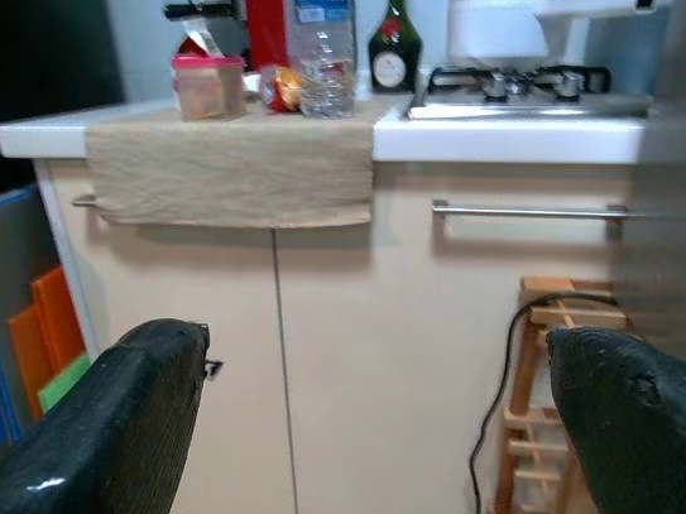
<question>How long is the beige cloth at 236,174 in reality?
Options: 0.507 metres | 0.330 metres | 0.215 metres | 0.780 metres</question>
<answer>0.330 metres</answer>
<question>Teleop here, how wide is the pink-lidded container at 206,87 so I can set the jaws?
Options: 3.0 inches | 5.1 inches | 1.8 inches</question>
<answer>3.0 inches</answer>
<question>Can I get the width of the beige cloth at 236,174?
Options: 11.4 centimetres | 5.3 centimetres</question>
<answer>11.4 centimetres</answer>
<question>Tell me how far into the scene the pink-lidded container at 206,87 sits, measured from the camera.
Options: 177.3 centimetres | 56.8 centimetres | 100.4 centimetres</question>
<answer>56.8 centimetres</answer>
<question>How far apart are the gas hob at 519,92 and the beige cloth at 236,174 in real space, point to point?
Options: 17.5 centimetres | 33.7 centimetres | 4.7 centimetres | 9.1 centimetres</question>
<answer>33.7 centimetres</answer>
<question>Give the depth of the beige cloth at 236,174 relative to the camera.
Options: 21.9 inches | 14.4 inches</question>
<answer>21.9 inches</answer>
